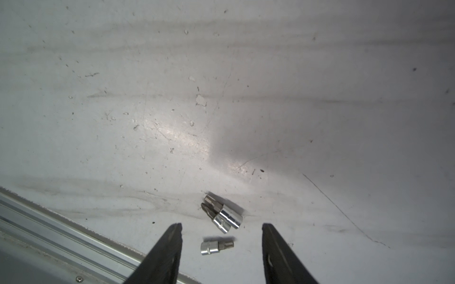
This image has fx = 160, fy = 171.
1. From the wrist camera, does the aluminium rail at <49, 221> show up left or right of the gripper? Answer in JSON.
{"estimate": "left"}
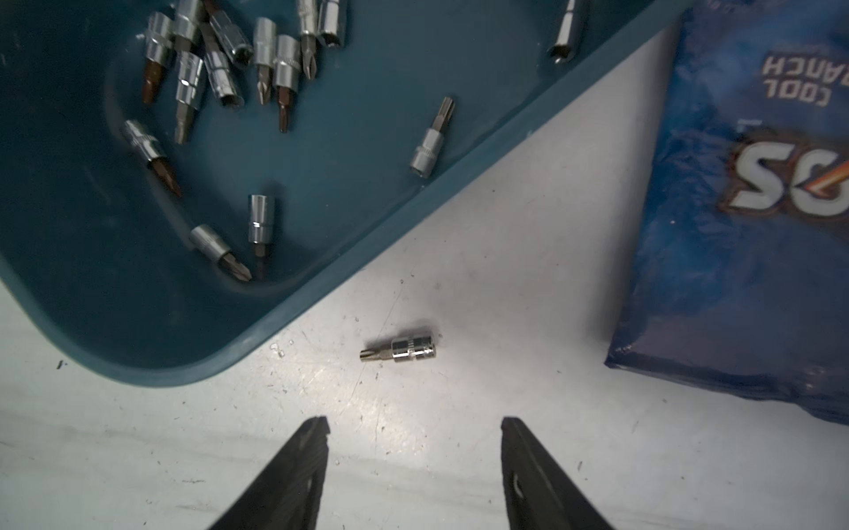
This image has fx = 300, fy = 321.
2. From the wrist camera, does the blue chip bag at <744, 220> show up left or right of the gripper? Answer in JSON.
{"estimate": "right"}
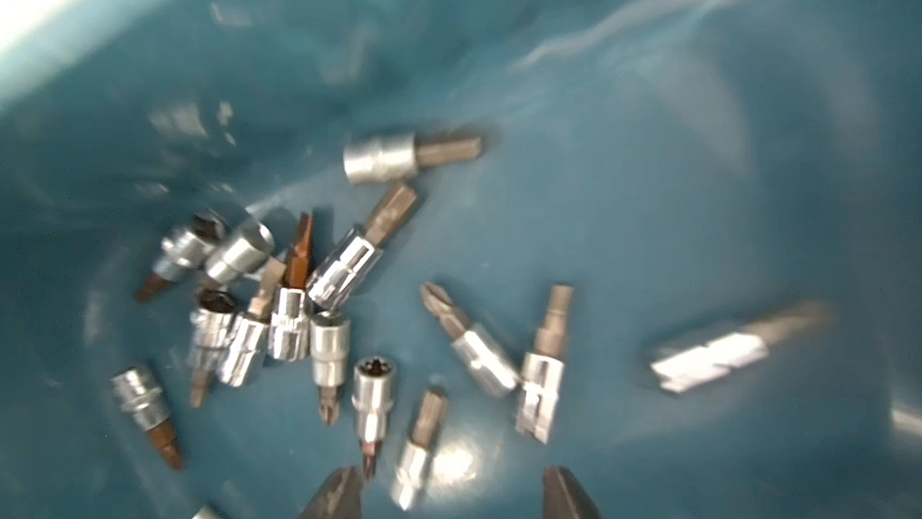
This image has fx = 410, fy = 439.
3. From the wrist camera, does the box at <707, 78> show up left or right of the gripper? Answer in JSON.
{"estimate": "right"}
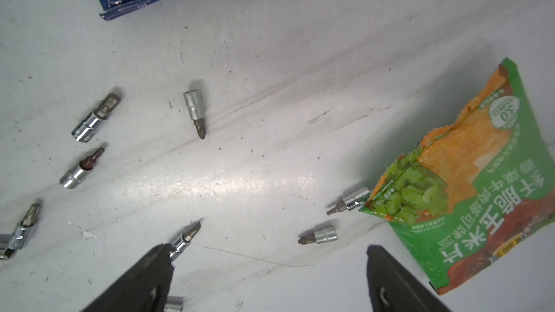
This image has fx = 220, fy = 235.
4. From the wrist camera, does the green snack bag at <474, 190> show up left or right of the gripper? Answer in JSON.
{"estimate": "right"}
